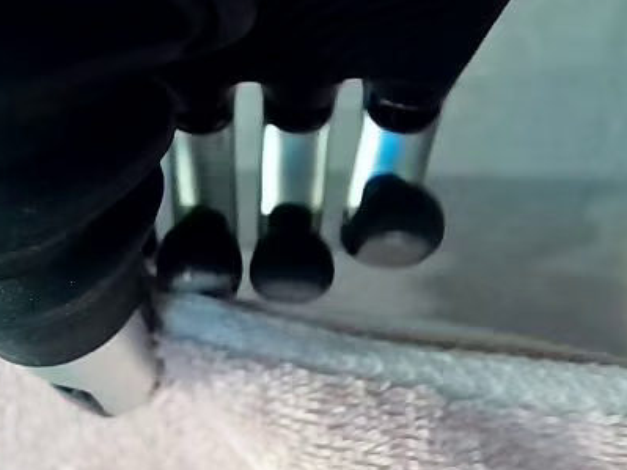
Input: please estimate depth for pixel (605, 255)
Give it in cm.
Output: roughly 12.8 cm
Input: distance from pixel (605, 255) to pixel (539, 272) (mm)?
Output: roughly 17 mm
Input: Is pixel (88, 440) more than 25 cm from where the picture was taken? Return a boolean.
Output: false
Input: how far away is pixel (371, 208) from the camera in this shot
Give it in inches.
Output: roughly 4.6 in
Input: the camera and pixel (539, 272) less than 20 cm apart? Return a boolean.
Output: true
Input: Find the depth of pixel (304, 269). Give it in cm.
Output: roughly 10.9 cm
